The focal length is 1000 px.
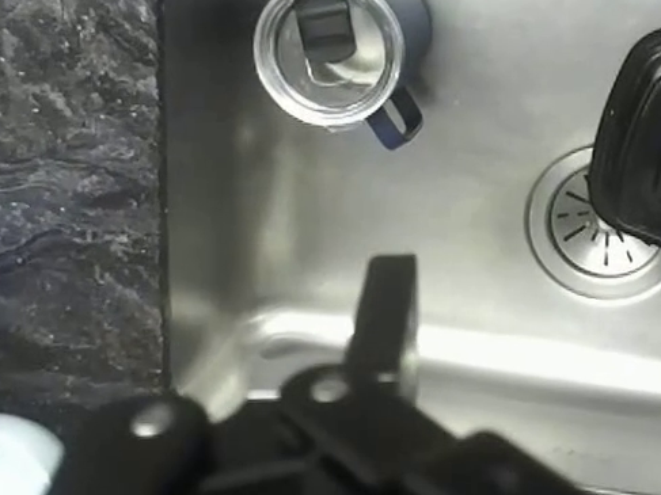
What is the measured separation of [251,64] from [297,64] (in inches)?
4.76

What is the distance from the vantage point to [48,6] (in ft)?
1.936

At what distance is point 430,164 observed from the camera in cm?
71.1

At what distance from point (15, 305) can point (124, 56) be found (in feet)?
0.610

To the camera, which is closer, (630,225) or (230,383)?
(630,225)

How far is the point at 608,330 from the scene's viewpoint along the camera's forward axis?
713mm

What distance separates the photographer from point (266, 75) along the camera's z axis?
1.985ft

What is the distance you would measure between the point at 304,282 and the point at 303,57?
0.223 metres

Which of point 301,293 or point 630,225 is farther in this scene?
point 301,293

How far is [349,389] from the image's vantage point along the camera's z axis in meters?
0.118

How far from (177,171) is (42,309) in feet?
0.421

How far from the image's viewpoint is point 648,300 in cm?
69.6

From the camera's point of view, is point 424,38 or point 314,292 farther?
point 314,292

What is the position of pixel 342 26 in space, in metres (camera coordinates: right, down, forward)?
(0.007, -0.129, 0.582)

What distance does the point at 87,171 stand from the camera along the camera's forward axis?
0.624 meters

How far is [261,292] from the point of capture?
76.7 centimetres

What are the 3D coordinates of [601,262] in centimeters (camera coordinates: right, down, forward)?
(19.4, 1.2, 69.7)

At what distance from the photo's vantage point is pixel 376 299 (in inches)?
5.63

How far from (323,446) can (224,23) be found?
1.975ft

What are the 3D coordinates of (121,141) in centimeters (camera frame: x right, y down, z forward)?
(-11.9, -6.3, 61.0)

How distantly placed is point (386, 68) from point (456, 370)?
26.3 centimetres
